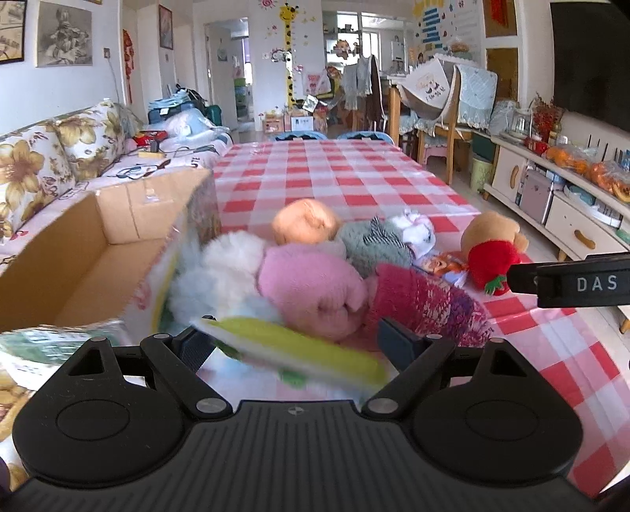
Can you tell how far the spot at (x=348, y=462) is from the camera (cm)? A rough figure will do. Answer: 4 cm
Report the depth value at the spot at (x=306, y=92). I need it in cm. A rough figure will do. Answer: 350 cm
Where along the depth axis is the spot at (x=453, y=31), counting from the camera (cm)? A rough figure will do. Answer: 169 cm
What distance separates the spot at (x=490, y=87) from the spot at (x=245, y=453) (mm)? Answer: 2026 mm
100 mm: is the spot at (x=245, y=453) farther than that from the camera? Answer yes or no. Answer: No
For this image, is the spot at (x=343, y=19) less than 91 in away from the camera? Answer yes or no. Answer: No
